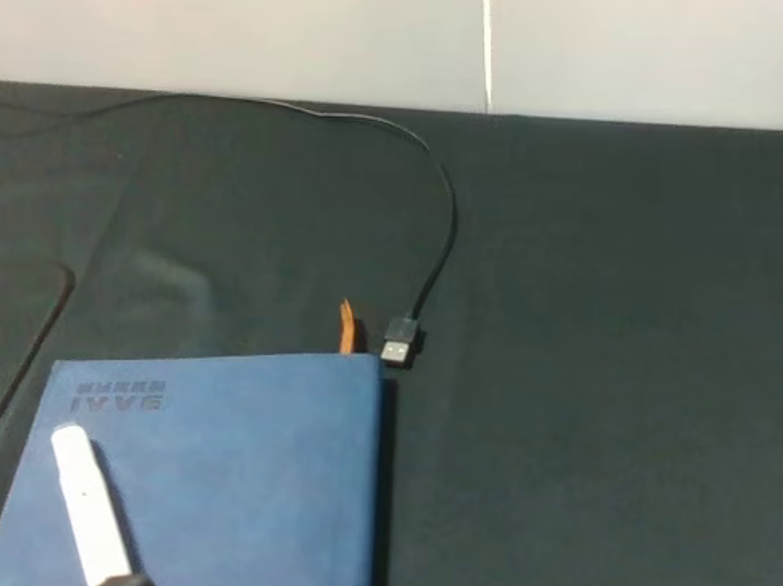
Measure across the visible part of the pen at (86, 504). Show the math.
Physical span: about 1.8 cm
Endpoints: (67, 509), (111, 498)
Span in the image = sqrt((111 - 67)^2 + (509 - 498)^2) = 45 px
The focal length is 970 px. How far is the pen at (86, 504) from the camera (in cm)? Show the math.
Depth = focal length * physical span / span in the image = 970 * 1.8 / 45 = 38.8 cm
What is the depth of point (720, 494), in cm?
41.8
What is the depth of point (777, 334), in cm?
48.5
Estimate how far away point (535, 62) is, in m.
0.613
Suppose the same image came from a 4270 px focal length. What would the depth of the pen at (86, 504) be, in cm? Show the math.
Depth = focal length * physical span / span in the image = 4270 * 1.8 / 45 = 170.8 cm
